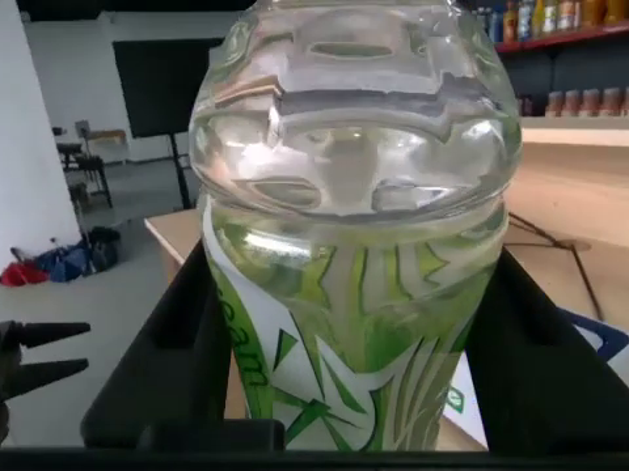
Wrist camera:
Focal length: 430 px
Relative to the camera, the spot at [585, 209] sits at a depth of 59.0 centimetres.
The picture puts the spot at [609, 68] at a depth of 155.9 centimetres.
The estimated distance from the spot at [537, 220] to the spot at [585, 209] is 7.8 centimetres.
